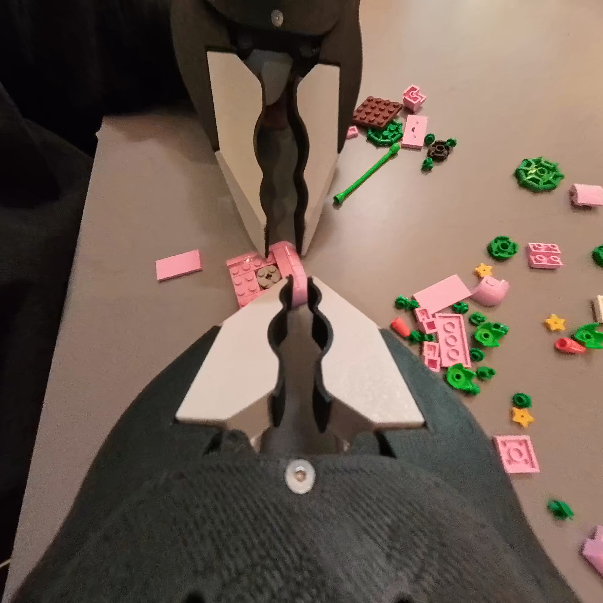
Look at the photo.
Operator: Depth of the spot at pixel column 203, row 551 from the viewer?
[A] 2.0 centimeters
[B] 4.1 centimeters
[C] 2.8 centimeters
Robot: [B] 4.1 centimeters
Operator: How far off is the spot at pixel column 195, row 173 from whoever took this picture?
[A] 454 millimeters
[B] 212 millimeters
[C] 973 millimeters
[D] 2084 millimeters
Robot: [B] 212 millimeters
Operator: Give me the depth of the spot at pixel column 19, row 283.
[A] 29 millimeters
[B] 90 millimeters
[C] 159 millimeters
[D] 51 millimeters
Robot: [C] 159 millimeters
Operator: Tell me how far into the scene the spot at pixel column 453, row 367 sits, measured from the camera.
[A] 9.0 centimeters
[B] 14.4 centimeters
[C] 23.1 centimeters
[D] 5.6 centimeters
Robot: [B] 14.4 centimeters
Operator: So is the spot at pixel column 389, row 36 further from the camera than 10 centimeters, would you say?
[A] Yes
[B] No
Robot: [A] Yes
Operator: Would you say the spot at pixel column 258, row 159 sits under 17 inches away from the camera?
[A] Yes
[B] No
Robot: [A] Yes
